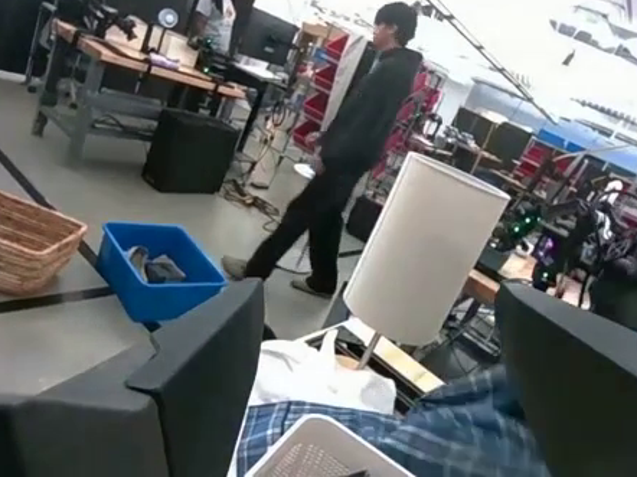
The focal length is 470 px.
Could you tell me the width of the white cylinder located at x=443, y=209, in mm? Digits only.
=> 143
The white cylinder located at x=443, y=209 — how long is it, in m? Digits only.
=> 0.250
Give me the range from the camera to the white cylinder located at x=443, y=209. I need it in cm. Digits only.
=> 60.7
